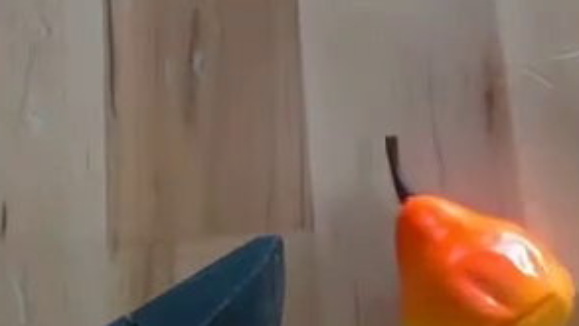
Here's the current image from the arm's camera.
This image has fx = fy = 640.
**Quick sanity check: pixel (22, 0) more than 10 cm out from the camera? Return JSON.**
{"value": true}

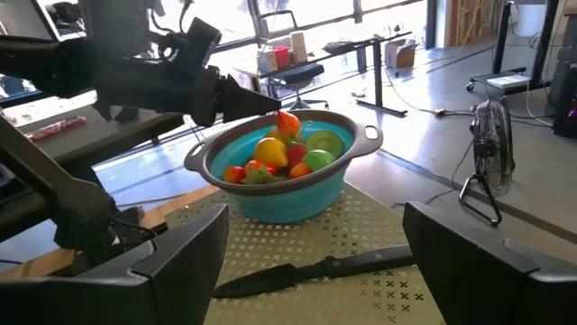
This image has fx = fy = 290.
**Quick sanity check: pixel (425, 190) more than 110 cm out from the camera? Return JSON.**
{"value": true}

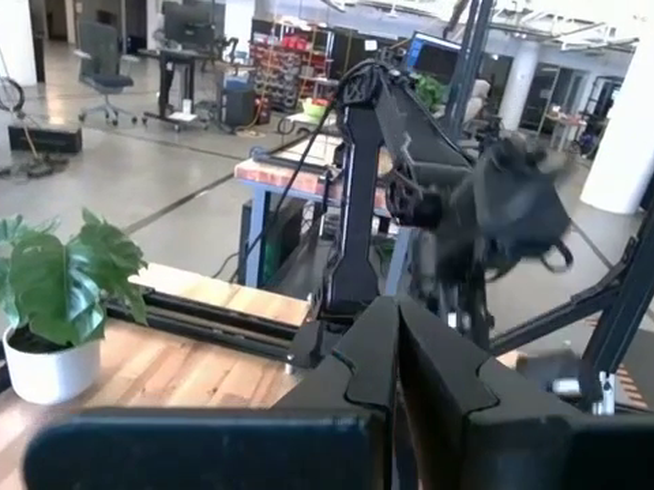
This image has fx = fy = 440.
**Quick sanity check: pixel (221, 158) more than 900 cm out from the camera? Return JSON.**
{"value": false}

